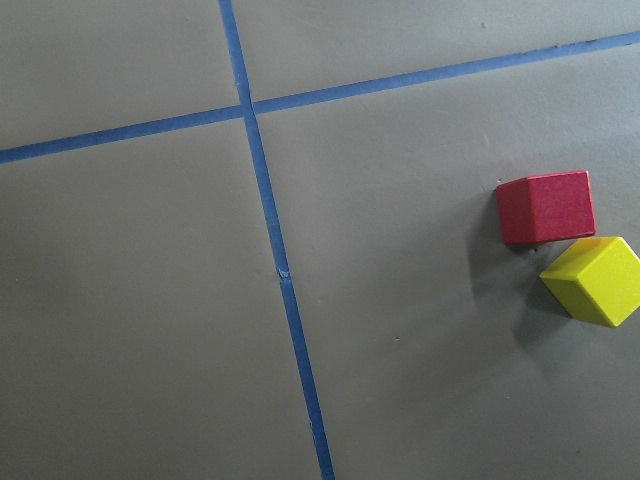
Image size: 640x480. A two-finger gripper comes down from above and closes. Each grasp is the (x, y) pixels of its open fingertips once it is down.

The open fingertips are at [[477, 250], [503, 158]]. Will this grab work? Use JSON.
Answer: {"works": false, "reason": "slips"}

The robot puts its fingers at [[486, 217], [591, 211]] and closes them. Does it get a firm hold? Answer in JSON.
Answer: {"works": true}

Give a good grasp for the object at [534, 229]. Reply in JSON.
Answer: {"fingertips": [[538, 168], [539, 253]]}

